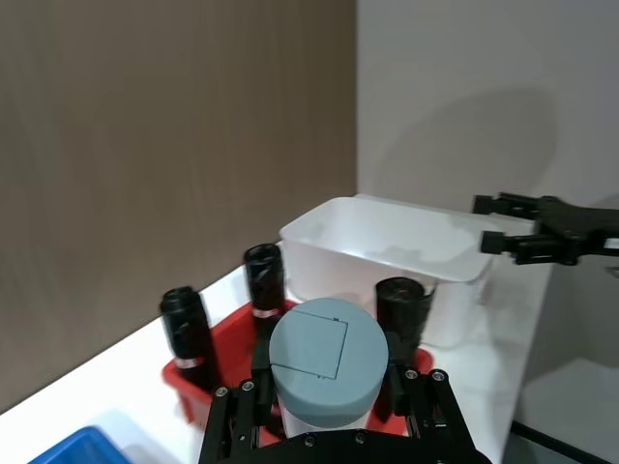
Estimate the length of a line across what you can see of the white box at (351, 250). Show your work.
True span ≈ 29.7 cm
Endpoints: (280, 231), (480, 287)
Span in pixels = √((480 − 280)² + (287 − 231)²) = 208 px
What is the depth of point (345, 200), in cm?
71.7
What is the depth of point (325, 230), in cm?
70.3
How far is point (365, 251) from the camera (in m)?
0.729
